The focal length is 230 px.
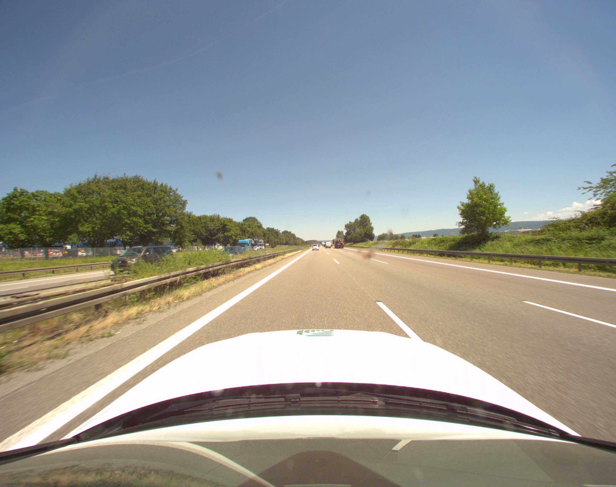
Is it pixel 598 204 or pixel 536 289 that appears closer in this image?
pixel 536 289

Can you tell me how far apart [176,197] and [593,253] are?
66677 mm

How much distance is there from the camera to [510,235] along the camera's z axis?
21361mm

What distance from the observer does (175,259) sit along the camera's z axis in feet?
25.4

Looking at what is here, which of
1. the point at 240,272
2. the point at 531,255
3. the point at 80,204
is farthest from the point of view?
the point at 80,204

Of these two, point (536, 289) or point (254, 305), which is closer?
point (254, 305)

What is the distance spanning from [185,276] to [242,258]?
6612 millimetres

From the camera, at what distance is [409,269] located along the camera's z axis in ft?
44.2

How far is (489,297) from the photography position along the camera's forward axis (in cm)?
637

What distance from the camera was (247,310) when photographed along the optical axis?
17.8 ft

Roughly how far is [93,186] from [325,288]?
5529 cm

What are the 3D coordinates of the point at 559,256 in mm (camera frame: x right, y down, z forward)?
(12926, 763, 12062)

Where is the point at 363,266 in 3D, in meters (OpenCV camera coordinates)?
(3.42, 1.61, 15.50)

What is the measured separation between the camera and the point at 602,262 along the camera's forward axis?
10.2m

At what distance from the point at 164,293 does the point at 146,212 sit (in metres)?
50.3

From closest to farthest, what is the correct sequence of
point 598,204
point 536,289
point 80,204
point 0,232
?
point 536,289 < point 598,204 < point 80,204 < point 0,232

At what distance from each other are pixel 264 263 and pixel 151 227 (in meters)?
45.1

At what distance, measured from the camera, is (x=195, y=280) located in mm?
8248

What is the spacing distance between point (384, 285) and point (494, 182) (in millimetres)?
23978

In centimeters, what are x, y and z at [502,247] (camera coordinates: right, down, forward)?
(1637, 50, 1979)

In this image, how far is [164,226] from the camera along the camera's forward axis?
51409 mm

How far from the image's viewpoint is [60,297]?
414 cm

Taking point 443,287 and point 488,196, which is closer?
point 443,287
